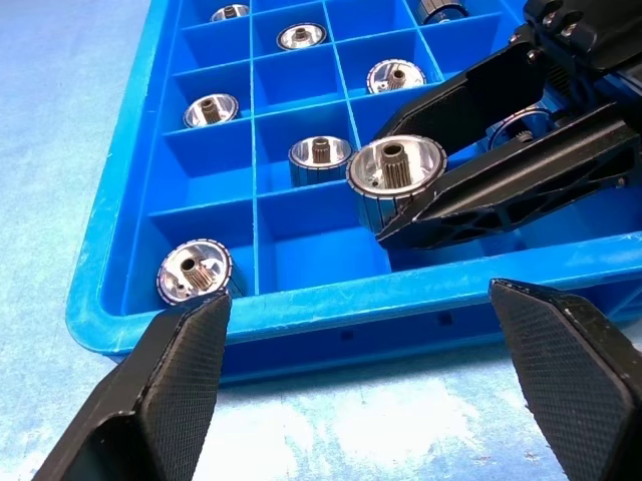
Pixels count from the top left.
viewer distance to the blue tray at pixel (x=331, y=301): 11.9 cm
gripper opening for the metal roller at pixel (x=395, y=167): 3.3 cm
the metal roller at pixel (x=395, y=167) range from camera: 13.4 cm
